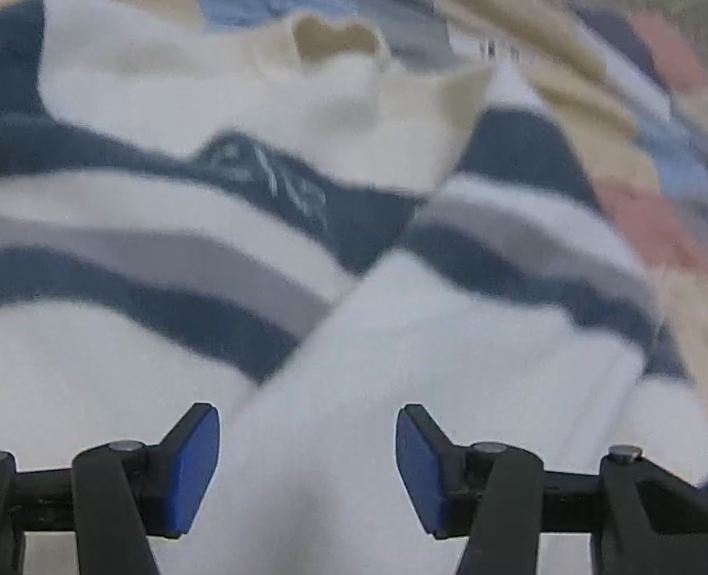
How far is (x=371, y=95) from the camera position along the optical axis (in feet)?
1.517

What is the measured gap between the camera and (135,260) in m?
0.244

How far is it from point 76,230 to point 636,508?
0.241 m

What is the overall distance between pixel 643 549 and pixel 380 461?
0.161 metres

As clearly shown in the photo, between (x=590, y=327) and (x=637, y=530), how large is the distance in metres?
0.268

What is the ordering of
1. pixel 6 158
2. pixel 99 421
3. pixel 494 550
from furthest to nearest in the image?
pixel 6 158, pixel 99 421, pixel 494 550

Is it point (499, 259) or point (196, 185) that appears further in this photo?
point (499, 259)

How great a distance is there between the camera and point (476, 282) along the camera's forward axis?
1.093ft

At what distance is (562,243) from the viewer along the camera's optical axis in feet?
1.202

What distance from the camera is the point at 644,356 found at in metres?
0.328

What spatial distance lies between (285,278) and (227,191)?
0.169 feet

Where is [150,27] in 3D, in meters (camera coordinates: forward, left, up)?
(0.421, 0.153, 0.199)

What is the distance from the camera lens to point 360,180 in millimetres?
403

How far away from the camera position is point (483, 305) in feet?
1.046

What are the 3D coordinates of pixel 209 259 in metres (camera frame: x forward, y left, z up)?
(0.260, 0.062, 0.012)

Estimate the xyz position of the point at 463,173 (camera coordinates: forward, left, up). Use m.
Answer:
(0.400, -0.073, 0.075)

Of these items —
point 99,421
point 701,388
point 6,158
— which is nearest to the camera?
point 99,421

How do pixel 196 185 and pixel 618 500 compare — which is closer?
pixel 618 500

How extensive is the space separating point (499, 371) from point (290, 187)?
0.469 feet

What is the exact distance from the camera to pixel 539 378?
11.34 inches

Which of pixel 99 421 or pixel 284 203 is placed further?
pixel 284 203

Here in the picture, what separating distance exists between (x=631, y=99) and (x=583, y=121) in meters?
0.110

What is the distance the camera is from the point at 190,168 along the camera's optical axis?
0.291 m
